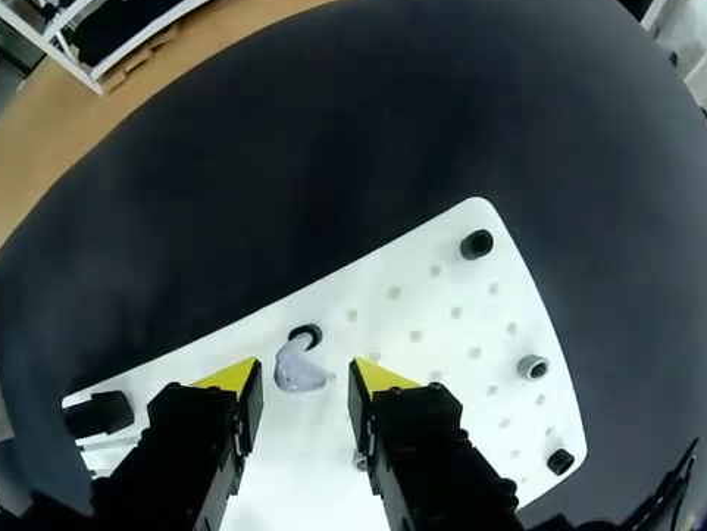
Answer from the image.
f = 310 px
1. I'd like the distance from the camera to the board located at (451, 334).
From where the picture was taken, the board located at (451, 334) is about 12.6 cm away.
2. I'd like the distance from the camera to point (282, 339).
From where the picture was taken, point (282, 339) is about 13.2 cm away.
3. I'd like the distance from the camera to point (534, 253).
From where the picture was taken, point (534, 253) is about 13.3 cm away.
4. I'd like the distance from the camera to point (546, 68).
From where the picture was taken, point (546, 68) is about 14.6 cm away.
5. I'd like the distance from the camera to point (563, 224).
From where the picture was taken, point (563, 224) is about 13.3 cm away.
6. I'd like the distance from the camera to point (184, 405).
From where the picture was taken, point (184, 405) is about 7.4 cm away.
